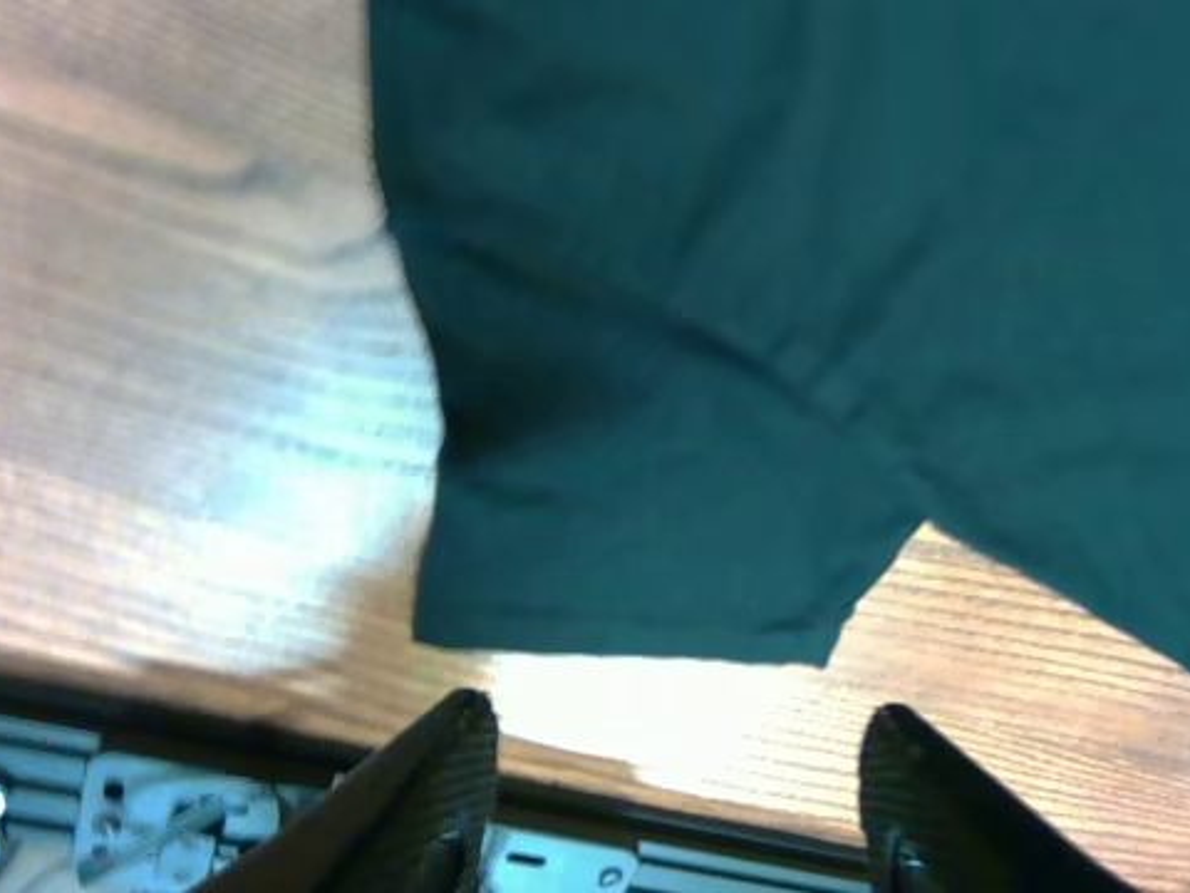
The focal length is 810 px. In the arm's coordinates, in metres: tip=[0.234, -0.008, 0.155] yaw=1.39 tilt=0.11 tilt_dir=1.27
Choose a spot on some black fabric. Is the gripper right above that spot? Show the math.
Black fabric: at (997, 269)
Where the gripper would land: (621, 311)
Error right in the image ≈ 0.117 m
Error up in the image ≈ 0.010 m
Image right, in the arm's axes = (cos(yaw), sin(yaw)) = (cos(1.39), sin(1.39)) = (0.180, 0.984)
Image up, in the arm's axes = (-sin(yaw), cos(yaw)) = (-0.984, 0.180)
Move = error right * image right + error up * image up = 0.117 * (0.180, 0.984) + 0.010 * (-0.984, 0.180) = (0.011, 0.117) m
Target = tip + move = (0.234, -0.008) + (0.011, 0.117) = (0.245, 0.109) m
Distance to move = sqrt(0.011^2 + 0.117^2) = 0.118 m
Lined up (within 0.02 m)? 0.118 >= 0.02, so no
